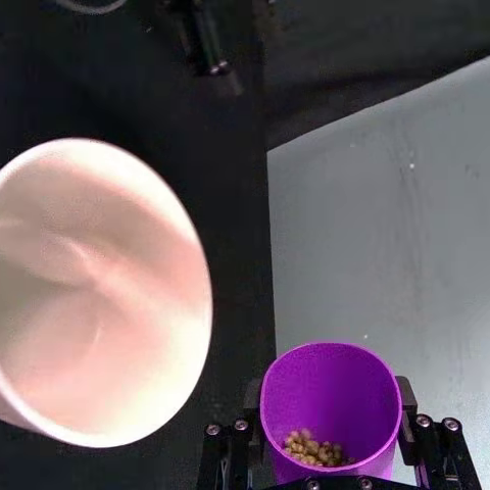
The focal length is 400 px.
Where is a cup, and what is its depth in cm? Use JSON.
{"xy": [93, 303], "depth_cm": 23.9}
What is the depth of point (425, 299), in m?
0.707
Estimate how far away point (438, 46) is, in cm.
75.0
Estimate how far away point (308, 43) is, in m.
0.793
